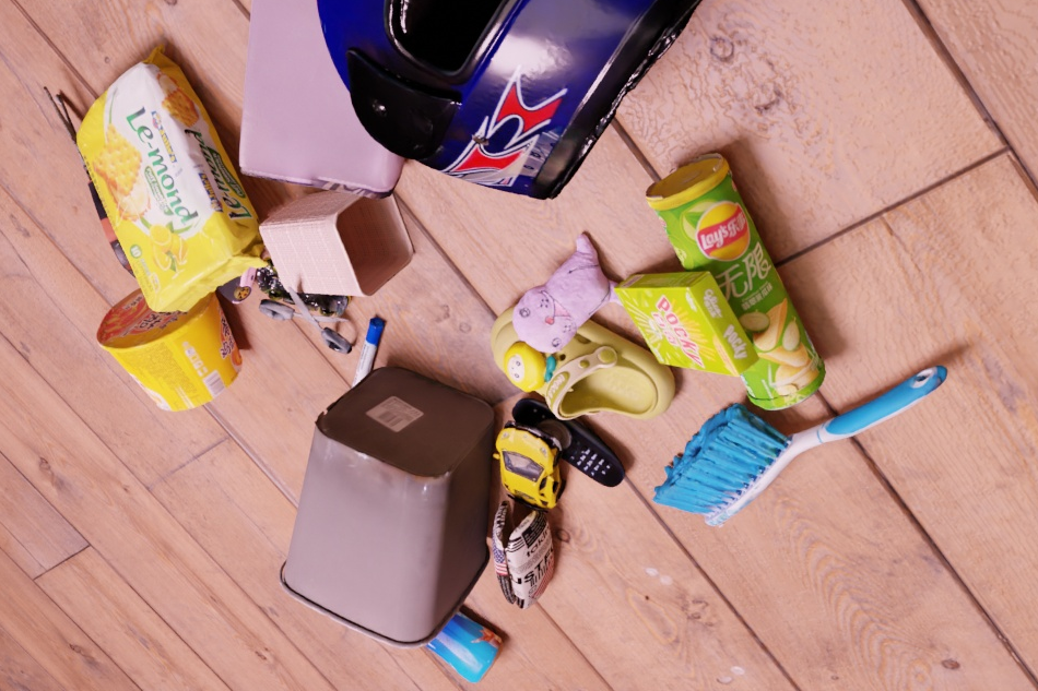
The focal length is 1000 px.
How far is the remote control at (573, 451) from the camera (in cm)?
104.2
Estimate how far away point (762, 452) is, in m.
0.88
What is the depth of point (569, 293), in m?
0.91
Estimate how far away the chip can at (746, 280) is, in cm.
84.0
